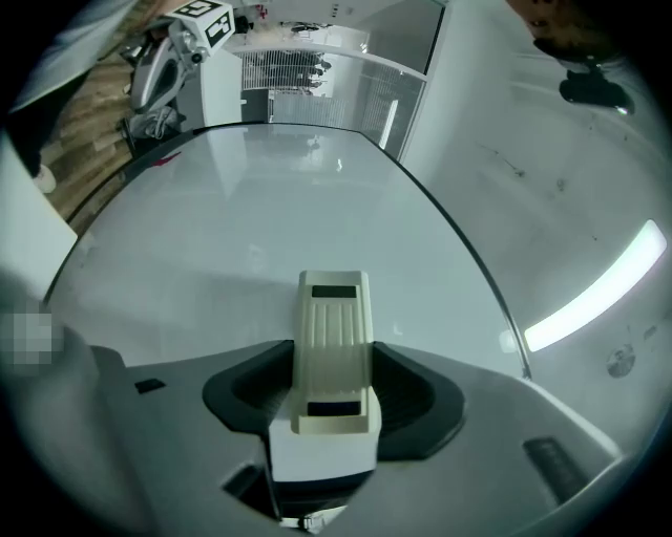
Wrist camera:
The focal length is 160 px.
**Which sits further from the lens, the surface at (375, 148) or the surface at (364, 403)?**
surface at (375, 148)

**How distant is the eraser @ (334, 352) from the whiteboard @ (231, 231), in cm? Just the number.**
17.8

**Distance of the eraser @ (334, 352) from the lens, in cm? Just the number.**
8.9

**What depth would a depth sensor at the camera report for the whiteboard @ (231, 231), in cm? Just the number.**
16.9

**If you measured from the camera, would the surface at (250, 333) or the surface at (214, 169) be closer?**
surface at (250, 333)

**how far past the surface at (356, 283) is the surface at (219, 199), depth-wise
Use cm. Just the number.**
9.5

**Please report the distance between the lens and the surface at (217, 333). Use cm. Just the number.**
10.4

